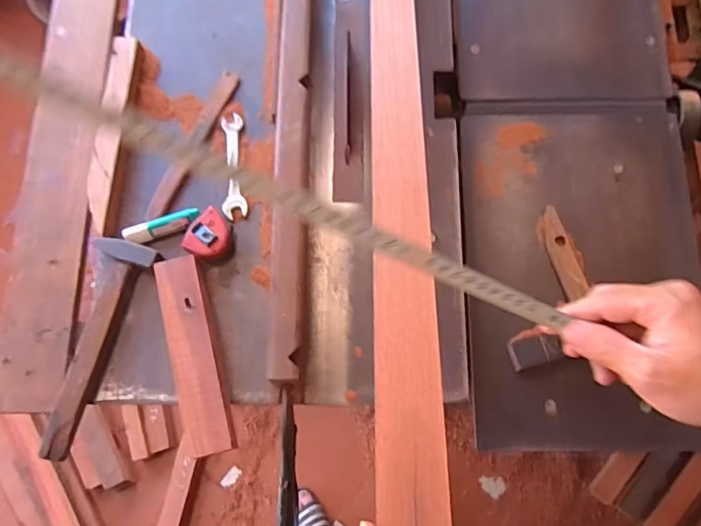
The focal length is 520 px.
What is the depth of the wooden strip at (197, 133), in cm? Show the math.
Edges: (233, 72), (153, 217)
True span ~ 24.3 cm
Span in pixels = sqrt((233 - 153)**2 + (217 - 72)**2) = 166 px
Distance = focal length * true span / span in pixels = 520 * 24.3 / 166 = 76.1 cm
